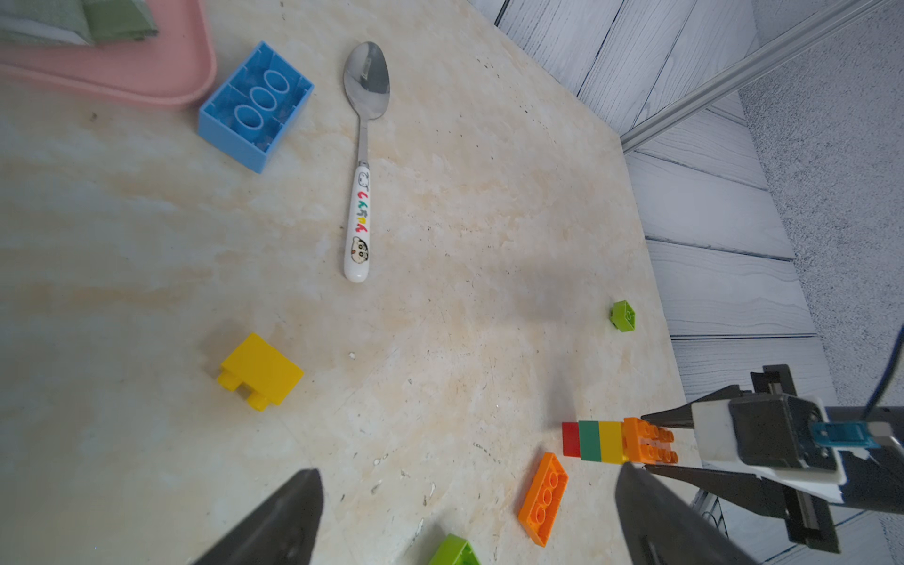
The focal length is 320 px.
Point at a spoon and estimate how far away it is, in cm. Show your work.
Position in the image: (365, 77)
Edges: (366, 42), (367, 275)
Size in pixels = √((367 - 366)² + (275 - 42)²) = 233 px
Actual size ≈ 17.3 cm
Depth = focal length · actual size / size in pixels = 320 · 17.3 / 233 = 23.8 cm
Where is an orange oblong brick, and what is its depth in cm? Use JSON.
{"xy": [538, 512], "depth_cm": 26.7}
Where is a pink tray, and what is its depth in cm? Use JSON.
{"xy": [158, 71], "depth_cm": 16.3}
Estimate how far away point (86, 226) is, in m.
0.137
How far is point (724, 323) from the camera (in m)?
0.628
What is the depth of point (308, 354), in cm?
18.6
